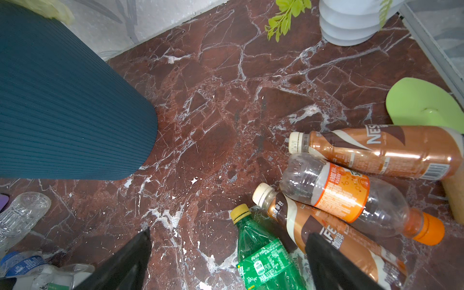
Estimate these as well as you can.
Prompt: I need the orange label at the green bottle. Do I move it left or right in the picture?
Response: left

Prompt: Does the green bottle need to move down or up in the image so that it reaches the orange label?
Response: up

